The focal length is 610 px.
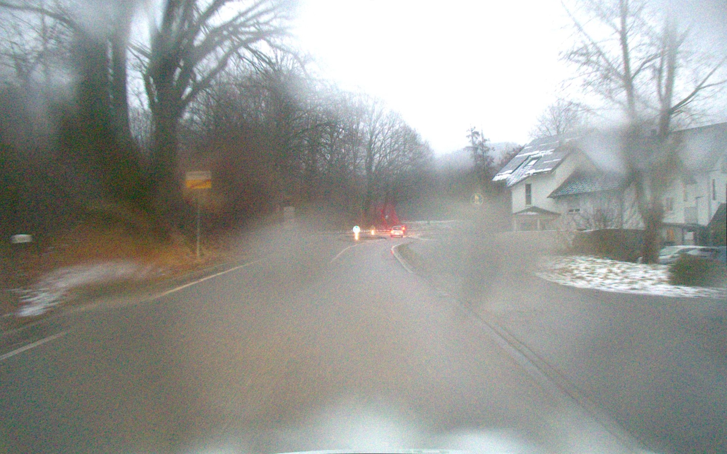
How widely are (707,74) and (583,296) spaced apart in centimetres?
1479

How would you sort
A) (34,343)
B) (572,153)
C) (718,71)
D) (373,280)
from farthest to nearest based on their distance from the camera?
(572,153) > (718,71) > (373,280) > (34,343)

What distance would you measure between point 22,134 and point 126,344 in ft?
25.3

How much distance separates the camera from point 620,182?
29.3m

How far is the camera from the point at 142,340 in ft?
25.9

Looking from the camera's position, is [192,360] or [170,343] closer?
[192,360]

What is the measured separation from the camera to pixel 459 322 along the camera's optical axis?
977cm

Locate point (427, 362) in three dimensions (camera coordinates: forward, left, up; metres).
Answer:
(6.89, -0.66, -1.50)

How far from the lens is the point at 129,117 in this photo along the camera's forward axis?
60.2 feet

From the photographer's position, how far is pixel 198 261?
2013 centimetres

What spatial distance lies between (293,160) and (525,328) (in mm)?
45488

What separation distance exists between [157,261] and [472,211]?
16459mm

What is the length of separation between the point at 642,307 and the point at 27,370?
32.3 feet

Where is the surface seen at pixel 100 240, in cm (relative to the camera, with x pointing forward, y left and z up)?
(1602, 704, -44)

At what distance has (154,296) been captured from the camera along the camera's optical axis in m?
12.3

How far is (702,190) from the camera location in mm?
67491

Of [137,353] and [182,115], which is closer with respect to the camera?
[137,353]

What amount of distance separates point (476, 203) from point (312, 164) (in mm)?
32917

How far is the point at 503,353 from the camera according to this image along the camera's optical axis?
7434mm

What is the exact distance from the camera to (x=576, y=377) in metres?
6.26

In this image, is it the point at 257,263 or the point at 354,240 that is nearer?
the point at 257,263

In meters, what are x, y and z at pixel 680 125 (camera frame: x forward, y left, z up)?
(25.30, -12.86, 3.85)

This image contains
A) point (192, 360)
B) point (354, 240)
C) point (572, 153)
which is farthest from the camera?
point (572, 153)
